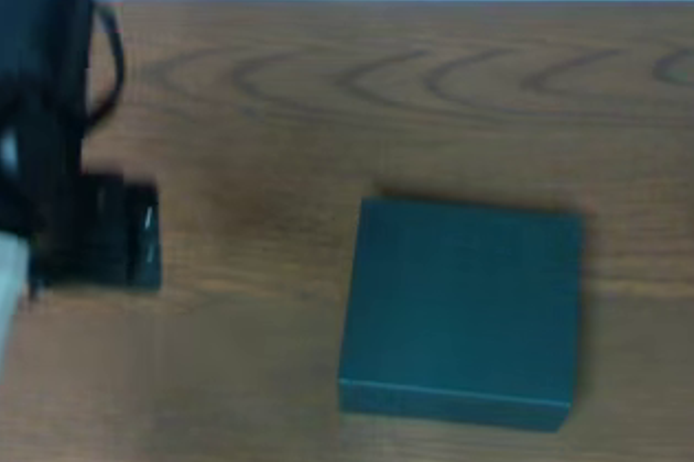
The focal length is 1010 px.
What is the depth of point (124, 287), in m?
0.59
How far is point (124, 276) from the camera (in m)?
0.57
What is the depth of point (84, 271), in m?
0.57
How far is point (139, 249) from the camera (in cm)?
59.4
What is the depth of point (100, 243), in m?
0.57
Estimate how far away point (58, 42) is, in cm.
47.1
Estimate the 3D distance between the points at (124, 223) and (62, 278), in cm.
4.6
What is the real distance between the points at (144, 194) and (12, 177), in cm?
20.7
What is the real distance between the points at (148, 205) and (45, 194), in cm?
17.7
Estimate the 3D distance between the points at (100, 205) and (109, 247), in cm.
2.4
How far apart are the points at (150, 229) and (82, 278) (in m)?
0.05
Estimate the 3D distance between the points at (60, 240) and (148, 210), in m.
0.10
